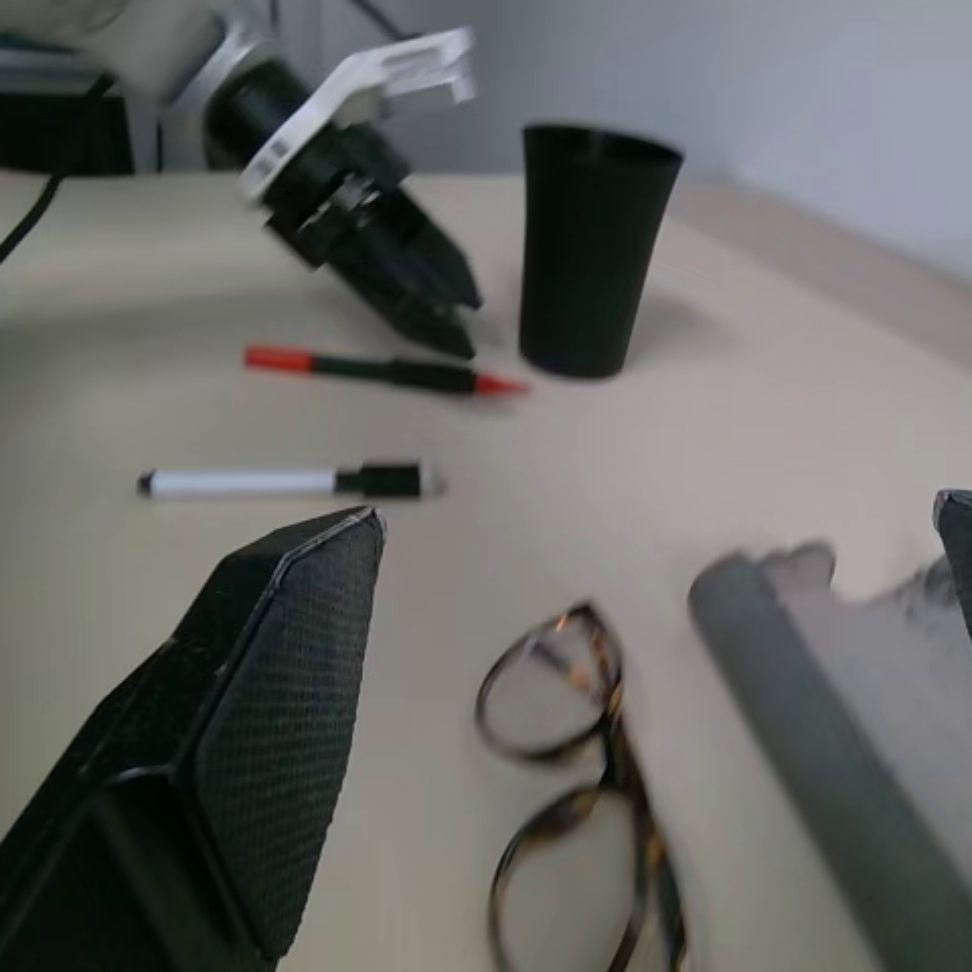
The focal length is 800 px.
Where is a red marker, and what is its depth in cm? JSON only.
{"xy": [442, 379], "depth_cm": 39.1}
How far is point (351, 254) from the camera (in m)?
0.369
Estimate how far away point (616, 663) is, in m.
0.264
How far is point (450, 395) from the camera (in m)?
0.396
